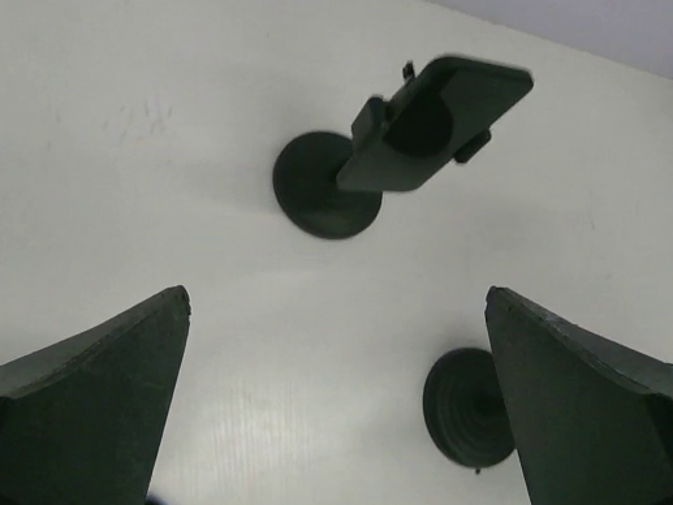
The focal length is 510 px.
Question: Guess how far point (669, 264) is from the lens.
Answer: 68.9 centimetres.

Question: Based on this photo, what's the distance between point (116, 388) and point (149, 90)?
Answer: 41.2 centimetres.

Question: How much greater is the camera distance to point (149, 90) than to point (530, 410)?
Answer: 34.1 centimetres.

